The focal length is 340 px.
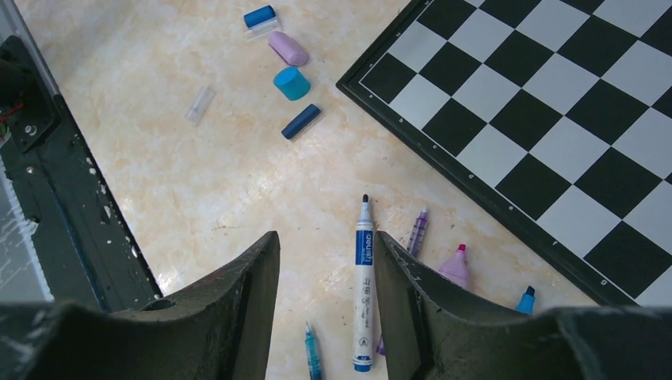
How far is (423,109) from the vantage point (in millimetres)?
276

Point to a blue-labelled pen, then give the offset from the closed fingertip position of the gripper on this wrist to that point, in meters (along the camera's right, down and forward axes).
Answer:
(364, 294), offset (0.026, 0.060, 0.121)

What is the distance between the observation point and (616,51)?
0.240 m

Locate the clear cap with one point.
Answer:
(200, 105)

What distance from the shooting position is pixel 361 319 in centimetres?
26.6

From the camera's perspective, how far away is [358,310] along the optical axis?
0.880ft

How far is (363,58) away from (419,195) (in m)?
0.130

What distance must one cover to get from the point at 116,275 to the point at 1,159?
27.2cm

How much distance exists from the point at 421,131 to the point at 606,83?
0.426ft

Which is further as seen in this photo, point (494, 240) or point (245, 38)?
point (245, 38)

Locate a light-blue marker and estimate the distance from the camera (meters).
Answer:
[525, 301], 0.238 meters

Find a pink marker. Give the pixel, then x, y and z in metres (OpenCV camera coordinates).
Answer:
[455, 265], at (0.089, 0.055, 0.255)

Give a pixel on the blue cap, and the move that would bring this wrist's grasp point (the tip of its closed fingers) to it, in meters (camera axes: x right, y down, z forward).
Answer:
(258,16), offset (-0.078, -0.207, 0.211)

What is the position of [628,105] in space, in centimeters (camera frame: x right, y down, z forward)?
(19.9, -5.9, 23.1)

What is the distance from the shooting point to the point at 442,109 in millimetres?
272

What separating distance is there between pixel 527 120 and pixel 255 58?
27.1 centimetres

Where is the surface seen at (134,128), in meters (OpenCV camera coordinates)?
(-0.239, -0.076, 0.403)

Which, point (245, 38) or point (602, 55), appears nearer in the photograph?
point (602, 55)

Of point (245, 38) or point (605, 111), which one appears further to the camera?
point (245, 38)

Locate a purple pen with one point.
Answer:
(418, 229)

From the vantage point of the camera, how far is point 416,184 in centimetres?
28.7

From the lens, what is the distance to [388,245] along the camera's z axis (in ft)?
0.403

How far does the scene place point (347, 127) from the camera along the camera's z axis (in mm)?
317
